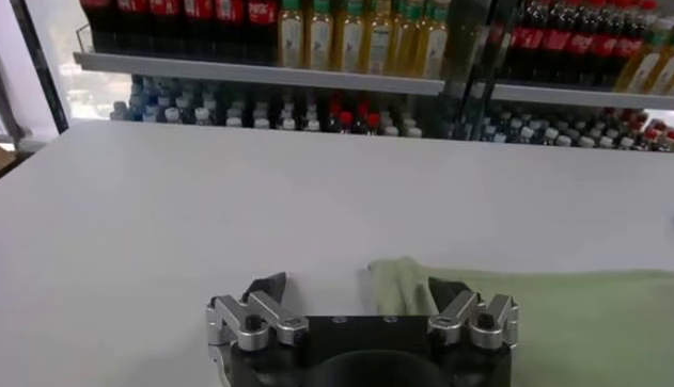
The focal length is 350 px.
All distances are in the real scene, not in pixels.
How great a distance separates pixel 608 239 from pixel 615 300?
85mm

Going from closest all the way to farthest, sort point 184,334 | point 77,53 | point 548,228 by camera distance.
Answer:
point 184,334, point 548,228, point 77,53

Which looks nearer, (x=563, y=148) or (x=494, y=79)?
(x=563, y=148)

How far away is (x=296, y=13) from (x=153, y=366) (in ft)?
2.63

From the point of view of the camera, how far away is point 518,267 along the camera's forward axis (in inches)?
10.53

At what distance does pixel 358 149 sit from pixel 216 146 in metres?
0.15

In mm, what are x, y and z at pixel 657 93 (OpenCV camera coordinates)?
(929, -290, 1004)

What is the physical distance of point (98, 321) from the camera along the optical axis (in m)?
0.19

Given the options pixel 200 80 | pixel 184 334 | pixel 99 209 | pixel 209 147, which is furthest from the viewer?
pixel 200 80

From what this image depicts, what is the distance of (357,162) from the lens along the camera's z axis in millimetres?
370

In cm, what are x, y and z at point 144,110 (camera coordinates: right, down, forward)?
(-51.8, -22.4, 94.4)

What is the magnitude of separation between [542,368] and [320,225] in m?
0.17

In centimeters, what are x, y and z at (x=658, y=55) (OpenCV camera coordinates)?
(87.3, -37.3, 94.3)

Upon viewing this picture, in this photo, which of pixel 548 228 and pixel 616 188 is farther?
pixel 616 188

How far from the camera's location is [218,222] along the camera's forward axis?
27.1 cm

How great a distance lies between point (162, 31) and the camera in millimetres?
800

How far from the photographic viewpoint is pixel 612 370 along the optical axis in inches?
7.90

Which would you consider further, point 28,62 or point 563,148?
point 28,62

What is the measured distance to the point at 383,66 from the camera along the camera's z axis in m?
0.89

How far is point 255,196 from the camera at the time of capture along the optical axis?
11.92 inches

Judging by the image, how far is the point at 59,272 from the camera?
217mm

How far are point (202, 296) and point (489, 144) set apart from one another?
0.39 m

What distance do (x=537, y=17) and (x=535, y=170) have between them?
0.68 m
